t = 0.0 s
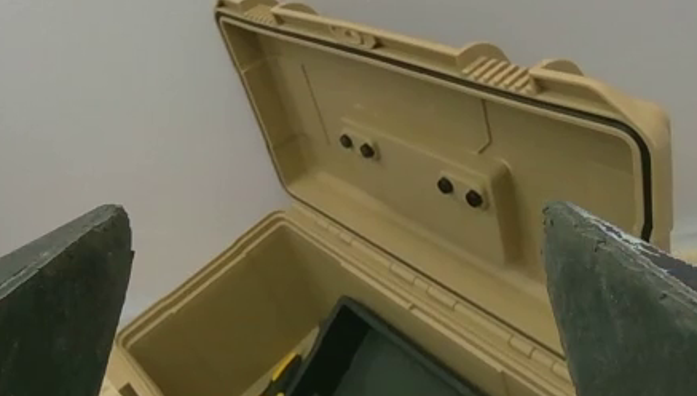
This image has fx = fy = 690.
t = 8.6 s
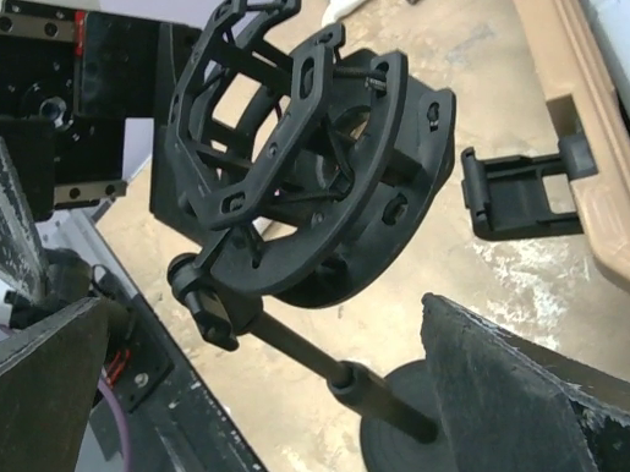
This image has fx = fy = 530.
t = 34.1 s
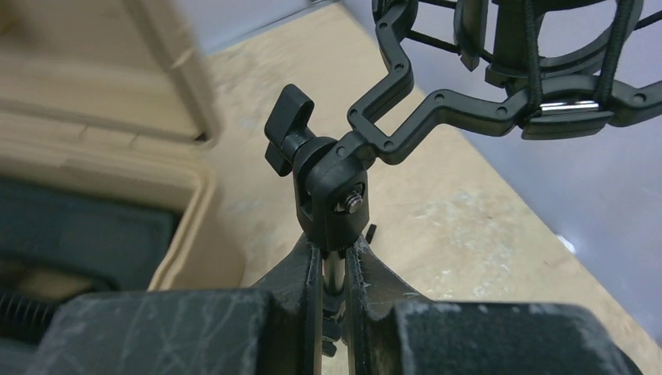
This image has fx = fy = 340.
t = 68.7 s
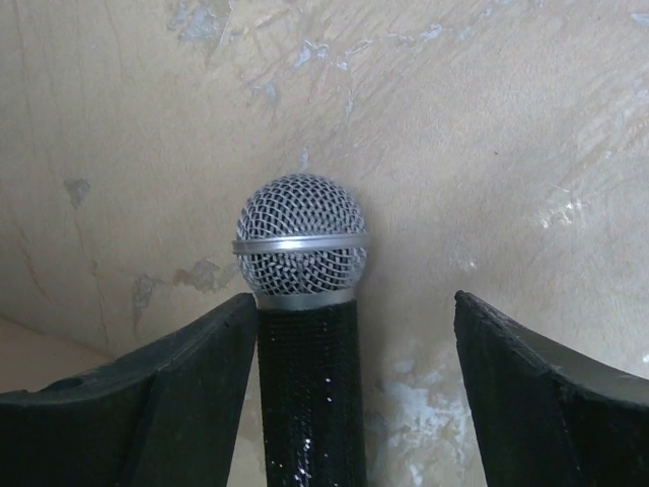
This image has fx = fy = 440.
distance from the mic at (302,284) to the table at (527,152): 10 cm
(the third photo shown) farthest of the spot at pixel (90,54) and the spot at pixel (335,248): the spot at pixel (90,54)
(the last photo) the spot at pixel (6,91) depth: 27 cm
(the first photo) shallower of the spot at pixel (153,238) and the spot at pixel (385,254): the spot at pixel (385,254)
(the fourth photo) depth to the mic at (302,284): 15 cm
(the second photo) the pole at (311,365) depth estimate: 26 cm
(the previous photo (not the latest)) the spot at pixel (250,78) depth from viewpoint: 49 cm
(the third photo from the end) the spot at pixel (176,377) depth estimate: 54 cm
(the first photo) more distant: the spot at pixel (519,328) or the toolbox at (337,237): the toolbox at (337,237)
